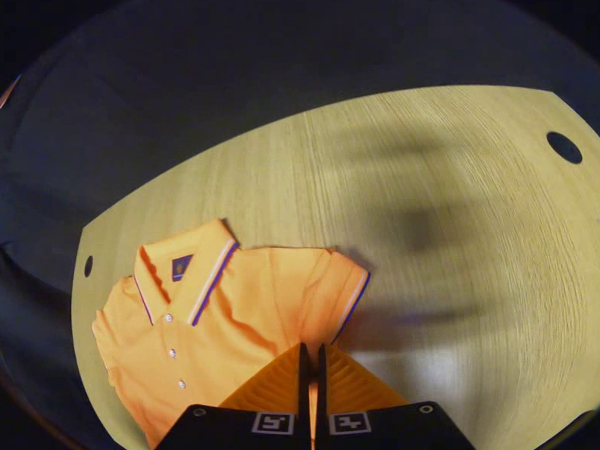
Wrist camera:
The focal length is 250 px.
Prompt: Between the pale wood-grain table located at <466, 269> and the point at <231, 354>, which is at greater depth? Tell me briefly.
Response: Farther: the point at <231, 354>

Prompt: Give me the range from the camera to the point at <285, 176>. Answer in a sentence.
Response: The point at <285, 176> sits about 0.245 m away.

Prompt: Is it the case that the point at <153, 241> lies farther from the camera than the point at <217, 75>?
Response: yes

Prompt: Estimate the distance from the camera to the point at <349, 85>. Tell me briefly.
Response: Roughly 0.239 m.

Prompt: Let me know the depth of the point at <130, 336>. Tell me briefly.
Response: 0.224 m or so.

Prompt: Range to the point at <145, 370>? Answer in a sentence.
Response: It's 0.196 m away.

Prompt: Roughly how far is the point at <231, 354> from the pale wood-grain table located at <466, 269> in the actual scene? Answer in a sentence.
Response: It comes to 0.206 m.

